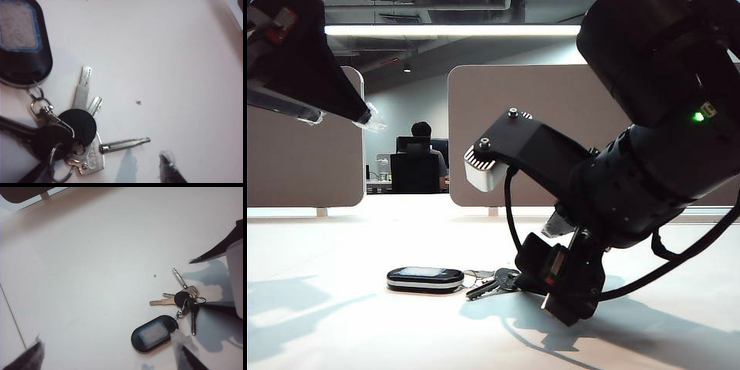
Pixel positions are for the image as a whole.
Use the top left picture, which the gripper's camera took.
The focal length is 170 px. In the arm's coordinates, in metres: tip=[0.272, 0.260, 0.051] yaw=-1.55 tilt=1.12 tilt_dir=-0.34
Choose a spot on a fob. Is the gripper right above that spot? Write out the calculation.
Fob: pixel (20, 42)
Going straight down, the gripper lands at: (87, 160)
Gap right in the image ≈ -0.056 m
Gap up in the image ≈ 0.061 m
Image right, in the arm's axes = (cos(yaw), sin(yaw)) = (cos(-1.55), sin(-1.55)) = (0.021, -1.000)
Image up, in the arm's axes = (-sin(yaw), cos(yaw)) = (1.000, 0.021)
Move = gap right × image right + gap up × image up = -0.056 × (0.021, -1.000) + 0.061 × (1.000, 0.021) = (0.060, 0.057) m
Target = tip + move = (0.272, 0.260) + (0.060, 0.057) = (0.332, 0.317) m
Length of the move = √(0.060² + 0.057²) = 0.083 m
Lined up (within 0.02 m)? 0.083 ≥ 0.02, so no
